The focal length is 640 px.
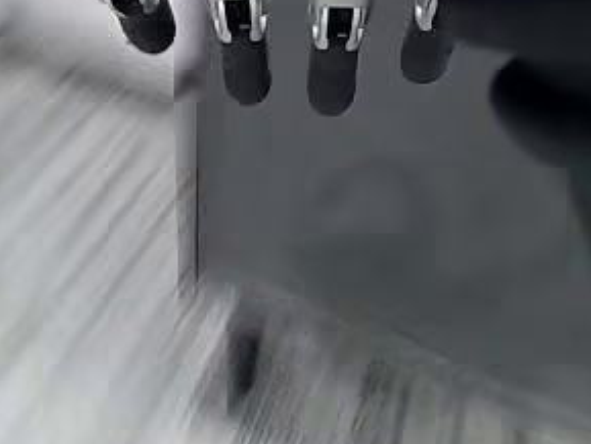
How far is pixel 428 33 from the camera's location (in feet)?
0.465

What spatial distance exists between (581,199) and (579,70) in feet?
0.073

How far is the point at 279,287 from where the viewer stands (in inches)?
19.93

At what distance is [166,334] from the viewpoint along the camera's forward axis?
80.5cm

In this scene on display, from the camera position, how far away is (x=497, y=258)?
41.1cm

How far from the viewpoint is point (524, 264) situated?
40.7 cm

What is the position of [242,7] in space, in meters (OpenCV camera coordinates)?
(-0.012, -0.047, 0.137)

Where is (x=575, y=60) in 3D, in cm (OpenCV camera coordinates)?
(3.2, -1.9, 7.1)

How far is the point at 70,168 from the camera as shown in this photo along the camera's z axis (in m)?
0.975

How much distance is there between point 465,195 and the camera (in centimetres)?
38.6

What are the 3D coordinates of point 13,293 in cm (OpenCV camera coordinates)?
(-35.1, 8.7, 82.1)

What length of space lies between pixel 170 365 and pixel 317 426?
0.614 feet

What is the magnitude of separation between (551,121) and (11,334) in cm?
80.7

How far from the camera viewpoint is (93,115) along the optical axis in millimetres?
1059

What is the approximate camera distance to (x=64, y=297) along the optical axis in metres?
0.824
